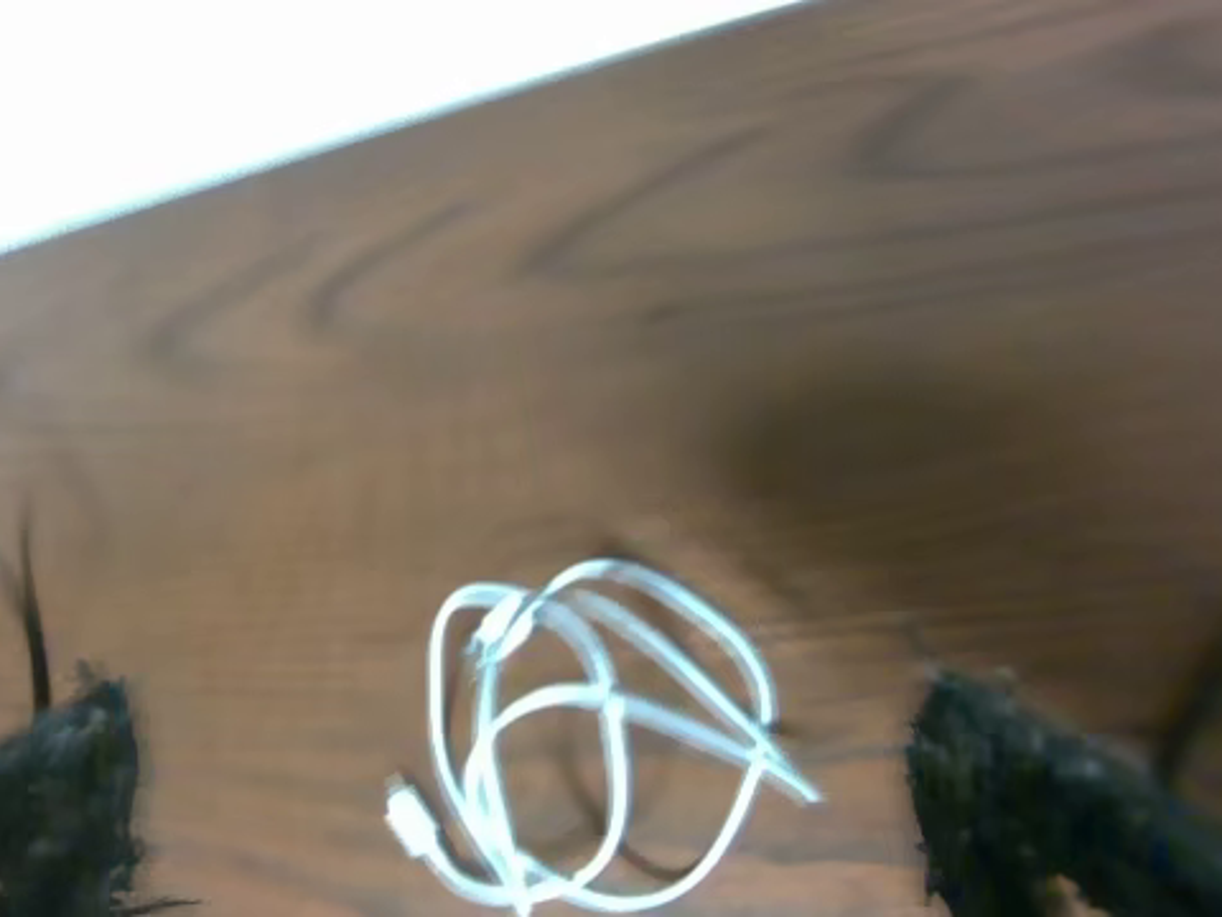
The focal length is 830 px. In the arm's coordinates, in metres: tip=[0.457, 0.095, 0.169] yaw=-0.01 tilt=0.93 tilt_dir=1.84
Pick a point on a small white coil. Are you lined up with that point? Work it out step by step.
Small white coil: pixel (571, 610)
Going straight down, the gripper lands at: (720, 820)
Error right in the picture ~ -0.043 m
Error up in the picture ~ 0.068 m
Picture right, in the arm's axes = (cos(yaw), sin(yaw)) = (cos(-0.01), sin(-0.01)) = (1.000, -0.010)
Picture up, in the arm's axes = (-sin(yaw), cos(yaw)) = (0.010, 1.000)
Move = error right * picture right + error up * picture up = -0.043 * (1.000, -0.010) + 0.068 * (0.010, 1.000) = (-0.042, 0.068) m
Goal = tip + move = (0.457, 0.095) + (-0.042, 0.068) = (0.415, 0.163) m
Length of the move = sqrt((-0.042)**2 + 0.068**2) = 0.080 m
Lined up (within 0.02 m)? 0.080 >= 0.02, so no
